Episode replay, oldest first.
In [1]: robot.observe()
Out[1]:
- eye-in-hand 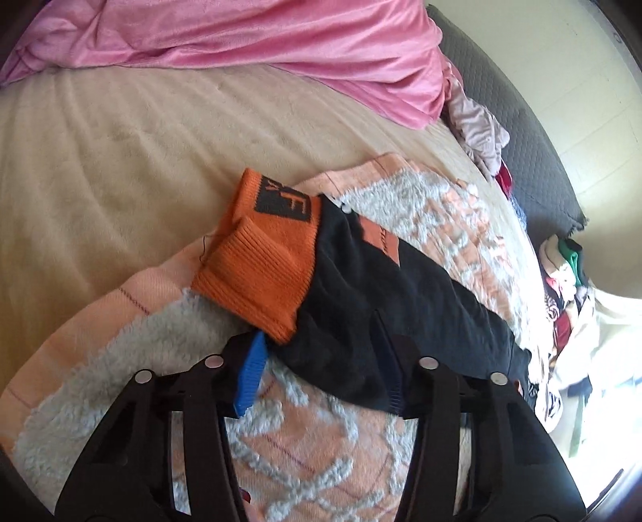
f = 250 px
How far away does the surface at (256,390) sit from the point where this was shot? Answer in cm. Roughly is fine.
about 8 cm
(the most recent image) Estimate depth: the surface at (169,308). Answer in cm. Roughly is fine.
about 8 cm
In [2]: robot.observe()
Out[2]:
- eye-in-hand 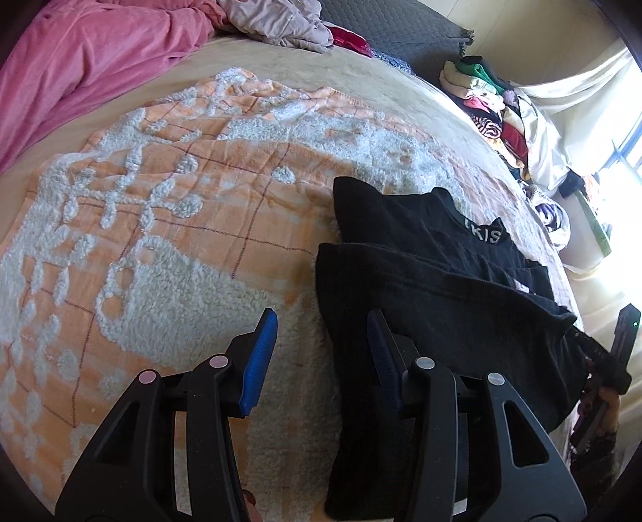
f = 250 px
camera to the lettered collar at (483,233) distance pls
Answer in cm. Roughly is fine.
about 26 cm
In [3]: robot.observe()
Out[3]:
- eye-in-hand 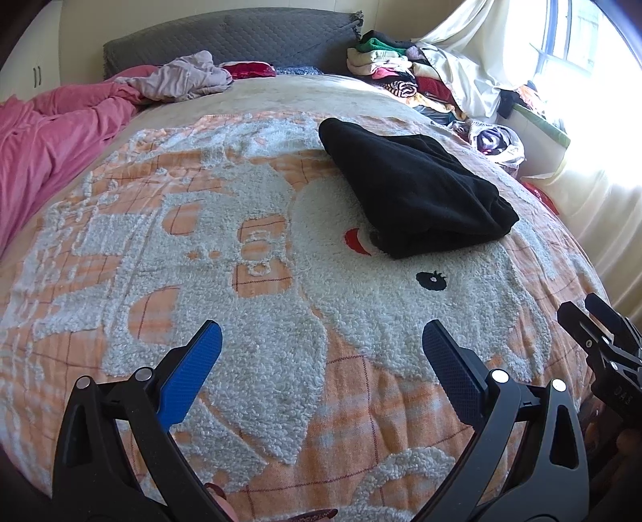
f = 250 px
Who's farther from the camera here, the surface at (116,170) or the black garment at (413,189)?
the surface at (116,170)
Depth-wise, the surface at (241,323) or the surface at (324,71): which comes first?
the surface at (241,323)
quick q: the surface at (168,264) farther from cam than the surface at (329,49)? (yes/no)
no
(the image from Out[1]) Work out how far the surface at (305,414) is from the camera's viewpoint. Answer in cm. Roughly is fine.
about 10 cm
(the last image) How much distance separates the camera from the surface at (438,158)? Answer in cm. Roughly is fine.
about 30 cm
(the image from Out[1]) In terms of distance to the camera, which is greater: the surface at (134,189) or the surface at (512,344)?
the surface at (512,344)
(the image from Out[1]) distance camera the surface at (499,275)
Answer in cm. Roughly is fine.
about 36 cm
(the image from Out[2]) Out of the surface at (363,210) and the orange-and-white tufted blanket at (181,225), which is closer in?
the orange-and-white tufted blanket at (181,225)
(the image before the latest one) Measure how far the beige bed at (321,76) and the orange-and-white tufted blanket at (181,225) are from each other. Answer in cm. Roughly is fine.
about 52 cm
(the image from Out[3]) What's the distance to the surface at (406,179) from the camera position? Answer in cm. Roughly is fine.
about 22 cm
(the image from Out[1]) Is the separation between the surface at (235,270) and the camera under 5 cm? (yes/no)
no
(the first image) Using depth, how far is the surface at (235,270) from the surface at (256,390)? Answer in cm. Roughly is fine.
about 5 cm
